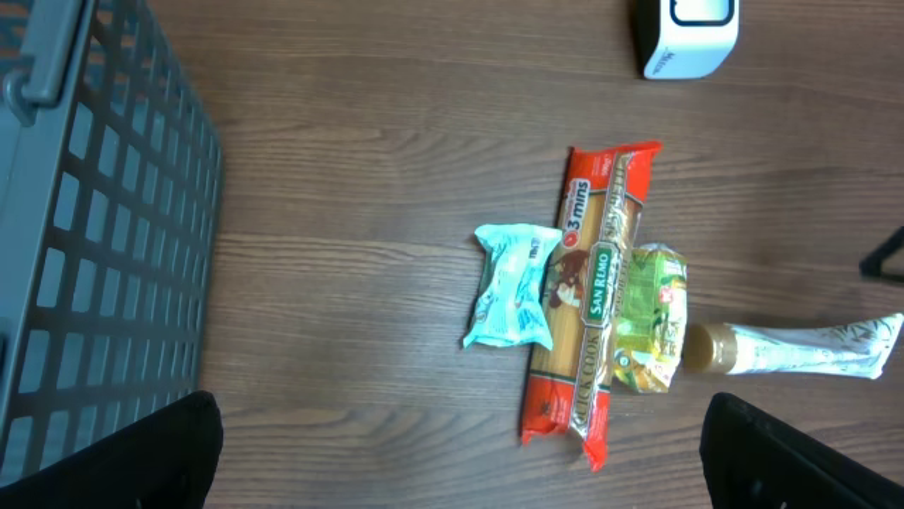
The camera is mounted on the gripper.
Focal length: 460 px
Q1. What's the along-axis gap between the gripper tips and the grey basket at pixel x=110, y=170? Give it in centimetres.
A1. 18.0 centimetres forward.

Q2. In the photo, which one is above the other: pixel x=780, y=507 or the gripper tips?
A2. The gripper tips appear above pixel x=780, y=507 in the photo.

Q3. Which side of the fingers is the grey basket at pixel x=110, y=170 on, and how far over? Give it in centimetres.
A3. About 19.5 centimetres left.

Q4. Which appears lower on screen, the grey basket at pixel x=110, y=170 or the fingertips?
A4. The fingertips are lower in the image.

